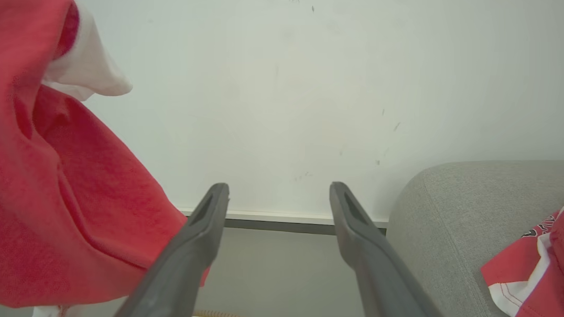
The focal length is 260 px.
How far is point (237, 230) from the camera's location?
2.790 feet

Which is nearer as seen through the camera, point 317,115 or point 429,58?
point 429,58

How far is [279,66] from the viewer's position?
581mm

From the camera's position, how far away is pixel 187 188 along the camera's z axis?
0.809 m

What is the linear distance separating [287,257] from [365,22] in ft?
2.022

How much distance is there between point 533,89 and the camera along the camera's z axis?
1.604 ft

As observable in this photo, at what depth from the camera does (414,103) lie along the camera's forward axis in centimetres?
55.2

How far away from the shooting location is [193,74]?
0.632 m

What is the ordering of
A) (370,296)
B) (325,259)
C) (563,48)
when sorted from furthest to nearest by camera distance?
(325,259) > (563,48) > (370,296)

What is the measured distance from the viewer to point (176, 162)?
77.1cm

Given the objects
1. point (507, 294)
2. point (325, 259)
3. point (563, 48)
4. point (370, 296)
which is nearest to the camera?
point (370, 296)

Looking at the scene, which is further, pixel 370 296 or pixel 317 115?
pixel 317 115

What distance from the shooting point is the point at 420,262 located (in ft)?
1.144

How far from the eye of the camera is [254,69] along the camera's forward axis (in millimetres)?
596

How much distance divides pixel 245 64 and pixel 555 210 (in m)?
0.592

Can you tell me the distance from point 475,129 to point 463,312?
1.443ft

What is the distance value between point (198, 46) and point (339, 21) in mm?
314

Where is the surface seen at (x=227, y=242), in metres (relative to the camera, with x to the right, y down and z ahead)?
(-0.181, 0.273, 0.804)

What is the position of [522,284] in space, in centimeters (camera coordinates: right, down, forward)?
(23.0, 11.9, 21.7)

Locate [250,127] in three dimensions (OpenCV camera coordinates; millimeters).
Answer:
(-82, -80, 663)

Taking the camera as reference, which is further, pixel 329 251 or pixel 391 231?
pixel 329 251

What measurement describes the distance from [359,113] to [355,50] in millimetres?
132

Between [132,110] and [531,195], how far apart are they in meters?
0.872
